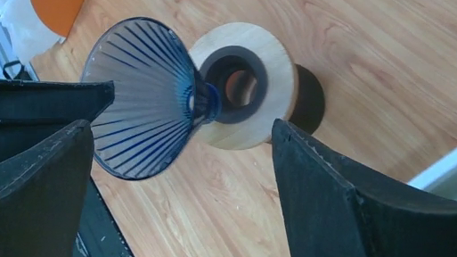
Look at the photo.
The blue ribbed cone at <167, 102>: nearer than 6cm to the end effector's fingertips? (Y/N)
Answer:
N
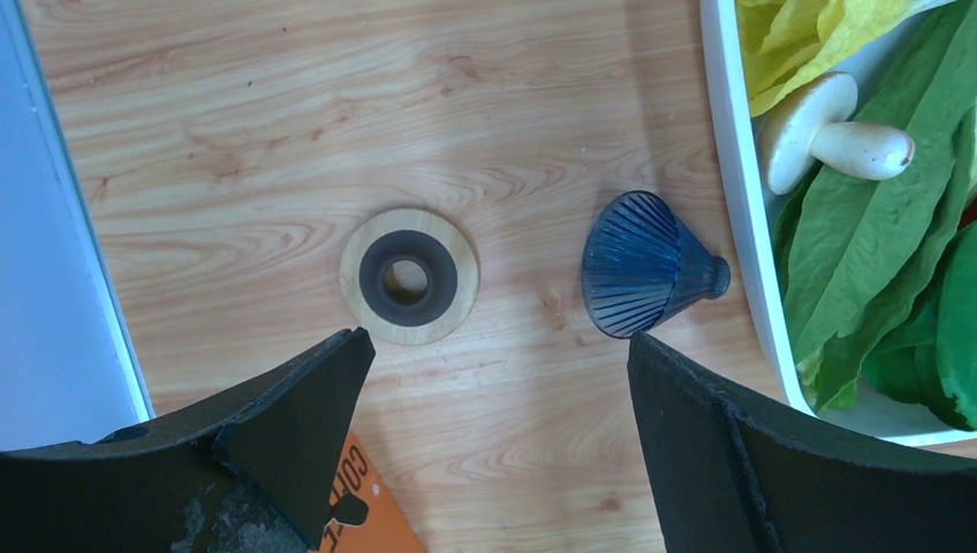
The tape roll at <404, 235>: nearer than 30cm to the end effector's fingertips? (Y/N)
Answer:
Y
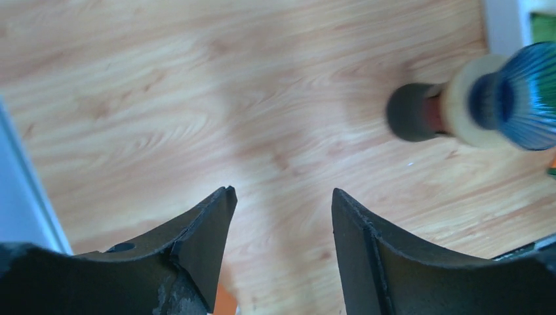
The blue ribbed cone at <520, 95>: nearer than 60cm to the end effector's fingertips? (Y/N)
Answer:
Y
